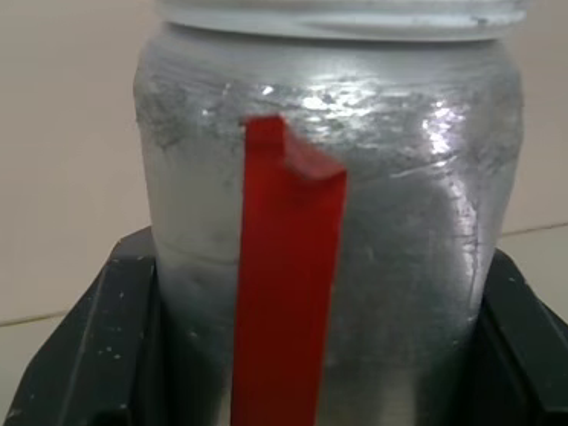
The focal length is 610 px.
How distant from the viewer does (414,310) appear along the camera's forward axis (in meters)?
0.06

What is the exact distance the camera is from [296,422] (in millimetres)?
64

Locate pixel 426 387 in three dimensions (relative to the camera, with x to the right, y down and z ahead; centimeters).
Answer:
(1.6, 1.9, 6.8)

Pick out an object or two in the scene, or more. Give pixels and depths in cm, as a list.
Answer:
- jar [327, 145]: 5.7 cm

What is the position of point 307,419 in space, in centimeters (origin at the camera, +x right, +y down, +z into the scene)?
(0.2, 2.2, 6.4)

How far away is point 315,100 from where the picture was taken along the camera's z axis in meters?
0.06

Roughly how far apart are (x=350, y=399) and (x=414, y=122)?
30 mm

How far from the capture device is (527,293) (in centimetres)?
7.5

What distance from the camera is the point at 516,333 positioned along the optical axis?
6.8 centimetres

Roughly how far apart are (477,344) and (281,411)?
24 mm

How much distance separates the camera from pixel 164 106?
60 millimetres

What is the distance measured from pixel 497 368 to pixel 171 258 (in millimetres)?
37

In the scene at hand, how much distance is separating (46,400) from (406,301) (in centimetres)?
3.8

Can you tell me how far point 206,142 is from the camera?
0.06m

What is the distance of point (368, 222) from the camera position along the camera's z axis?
0.193ft
